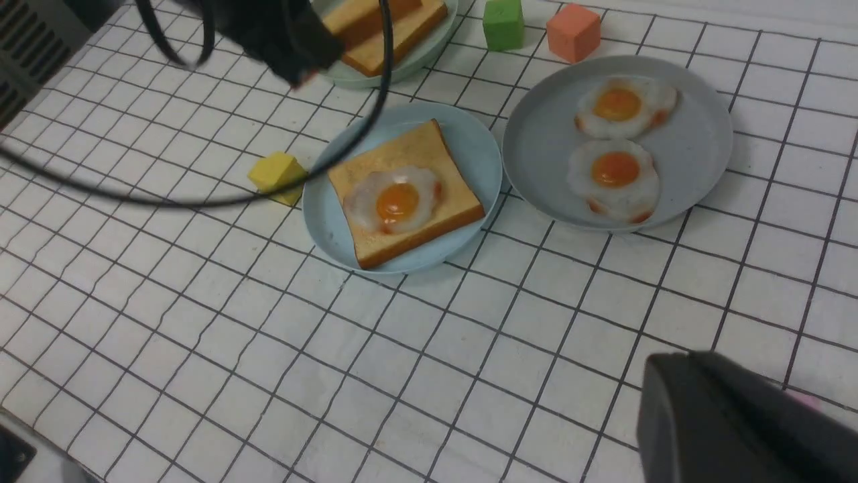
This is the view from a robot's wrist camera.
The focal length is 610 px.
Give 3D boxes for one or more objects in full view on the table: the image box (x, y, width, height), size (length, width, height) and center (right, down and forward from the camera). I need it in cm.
1. gray plate: [502, 56, 231, 175], [18.2, 17.1, 1.7], [15.8, -8.7, 52.5] cm

